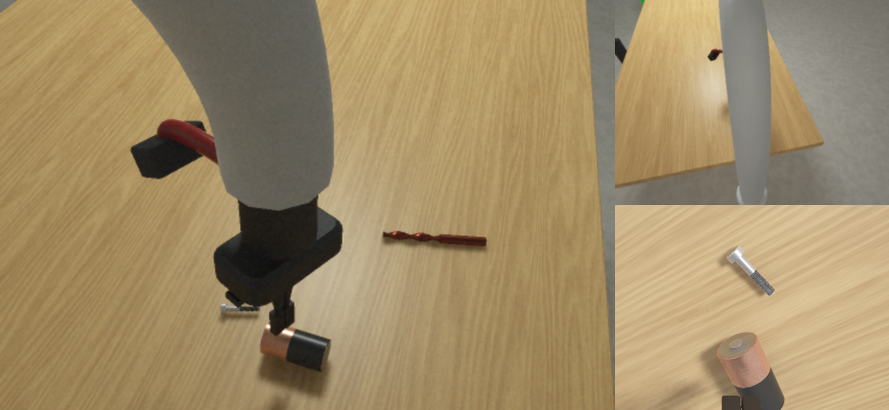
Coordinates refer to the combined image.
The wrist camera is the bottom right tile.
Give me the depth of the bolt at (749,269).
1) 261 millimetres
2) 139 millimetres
2
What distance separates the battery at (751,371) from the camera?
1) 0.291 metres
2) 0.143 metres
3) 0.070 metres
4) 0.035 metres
2
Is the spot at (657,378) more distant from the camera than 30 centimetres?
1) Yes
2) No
2
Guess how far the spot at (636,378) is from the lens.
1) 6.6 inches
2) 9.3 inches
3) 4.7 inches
1
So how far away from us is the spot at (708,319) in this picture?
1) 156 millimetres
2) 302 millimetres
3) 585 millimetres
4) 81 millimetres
1
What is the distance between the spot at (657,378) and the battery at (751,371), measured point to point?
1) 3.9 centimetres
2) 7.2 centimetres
2
